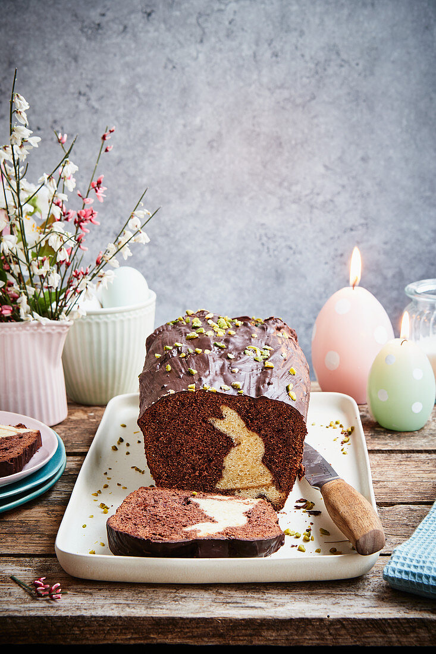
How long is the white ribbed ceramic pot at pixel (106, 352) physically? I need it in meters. about 0.116 meters
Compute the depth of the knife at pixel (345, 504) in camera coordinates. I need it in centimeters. about 56.4 centimeters
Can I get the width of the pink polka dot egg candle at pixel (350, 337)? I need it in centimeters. about 7.0 centimeters
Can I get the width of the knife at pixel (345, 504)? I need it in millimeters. about 24 millimeters
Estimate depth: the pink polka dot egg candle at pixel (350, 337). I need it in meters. about 0.758 meters
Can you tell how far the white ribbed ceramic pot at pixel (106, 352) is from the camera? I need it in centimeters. about 75.1 centimeters
